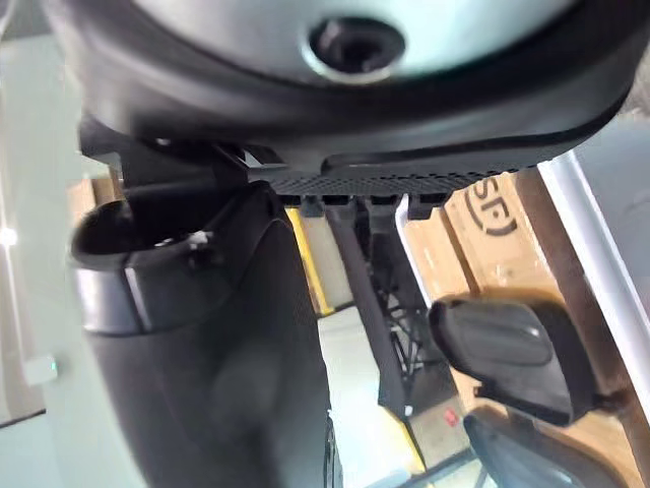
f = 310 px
[request] Which is more close to camera, the surface at [513, 351] or the surface at [281, 195]?
[reply] the surface at [281, 195]
[request] What distance separates the surface at [169, 271] from the camera?
[reply] 0.048 m
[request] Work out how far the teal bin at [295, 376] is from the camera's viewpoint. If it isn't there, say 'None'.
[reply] None
[request] At what distance from the camera does the black plastic housing at [508, 352] appear? If it isn't there, say 'None'.
[reply] 0.418 m
